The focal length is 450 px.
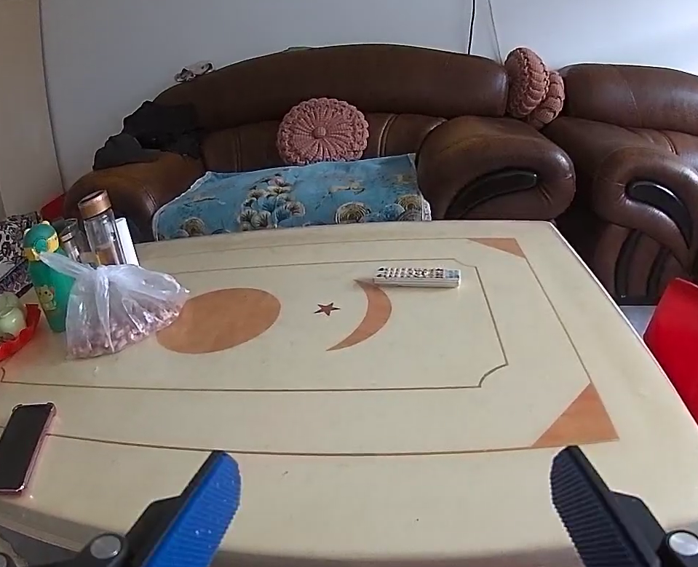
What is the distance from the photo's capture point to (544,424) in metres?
0.424

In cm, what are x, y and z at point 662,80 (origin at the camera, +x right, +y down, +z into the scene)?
(143.2, -103.2, 158.7)

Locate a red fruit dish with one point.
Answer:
[1,335]

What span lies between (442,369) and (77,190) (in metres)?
1.623

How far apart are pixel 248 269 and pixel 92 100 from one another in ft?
7.164

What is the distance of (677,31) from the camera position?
1.587 m

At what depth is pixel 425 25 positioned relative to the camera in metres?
1.855

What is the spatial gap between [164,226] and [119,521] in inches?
50.51

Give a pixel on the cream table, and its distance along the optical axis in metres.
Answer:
[325,423], 0.466 metres

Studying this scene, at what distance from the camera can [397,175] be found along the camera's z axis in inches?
58.75

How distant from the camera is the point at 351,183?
1.457m

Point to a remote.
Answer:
(418, 275)

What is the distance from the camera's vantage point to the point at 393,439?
1.423 ft

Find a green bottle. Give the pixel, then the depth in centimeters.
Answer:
(45, 284), 67.0 centimeters

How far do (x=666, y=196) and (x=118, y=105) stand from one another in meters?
2.668

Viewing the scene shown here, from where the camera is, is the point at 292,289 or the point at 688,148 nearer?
the point at 292,289

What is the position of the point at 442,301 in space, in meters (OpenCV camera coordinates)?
(0.143, 0.027, 0.674)

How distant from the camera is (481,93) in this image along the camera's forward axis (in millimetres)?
1738

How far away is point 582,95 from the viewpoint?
5.529ft

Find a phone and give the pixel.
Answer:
[18,448]

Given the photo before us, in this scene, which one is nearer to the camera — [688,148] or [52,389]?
[52,389]

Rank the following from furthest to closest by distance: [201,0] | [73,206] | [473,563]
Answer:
[201,0], [73,206], [473,563]
